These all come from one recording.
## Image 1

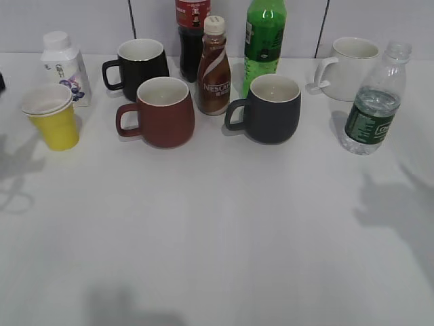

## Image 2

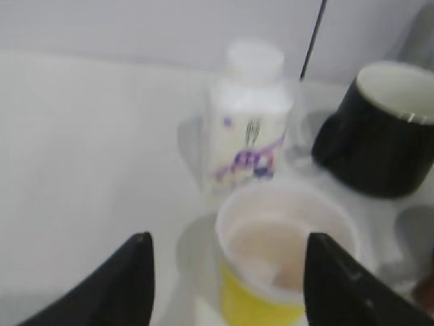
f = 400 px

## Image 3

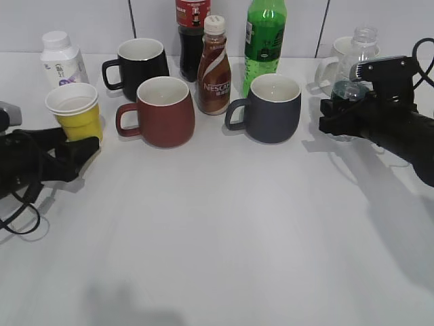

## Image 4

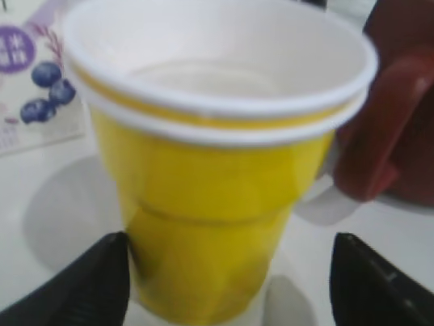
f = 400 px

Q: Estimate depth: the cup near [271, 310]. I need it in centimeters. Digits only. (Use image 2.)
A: 19.0
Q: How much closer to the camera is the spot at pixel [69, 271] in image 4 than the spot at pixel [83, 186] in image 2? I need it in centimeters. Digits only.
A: 22.2
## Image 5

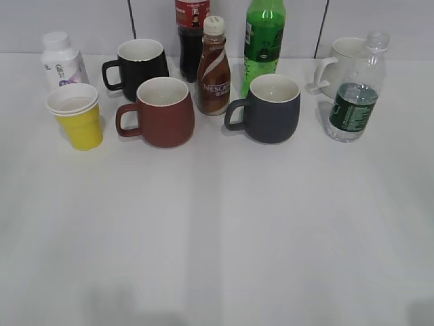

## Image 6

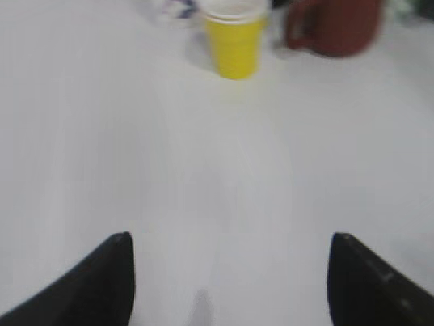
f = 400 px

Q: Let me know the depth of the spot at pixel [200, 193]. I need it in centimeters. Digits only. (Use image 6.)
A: 34.0
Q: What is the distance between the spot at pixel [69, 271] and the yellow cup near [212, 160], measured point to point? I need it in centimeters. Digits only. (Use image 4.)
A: 4.3
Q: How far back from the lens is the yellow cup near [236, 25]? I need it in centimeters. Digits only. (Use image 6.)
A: 37.1
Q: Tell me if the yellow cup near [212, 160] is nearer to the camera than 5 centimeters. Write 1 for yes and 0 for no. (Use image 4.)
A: 0
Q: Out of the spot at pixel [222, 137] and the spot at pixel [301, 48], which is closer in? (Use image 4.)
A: spot at pixel [222, 137]
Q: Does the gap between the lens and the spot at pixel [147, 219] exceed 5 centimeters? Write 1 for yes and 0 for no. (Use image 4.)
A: 1
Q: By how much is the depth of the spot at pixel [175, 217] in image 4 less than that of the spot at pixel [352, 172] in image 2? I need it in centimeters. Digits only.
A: 24.0
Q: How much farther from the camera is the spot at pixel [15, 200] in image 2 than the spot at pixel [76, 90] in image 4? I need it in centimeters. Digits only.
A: 11.5
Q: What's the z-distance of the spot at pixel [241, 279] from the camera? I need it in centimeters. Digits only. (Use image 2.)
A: 18.4
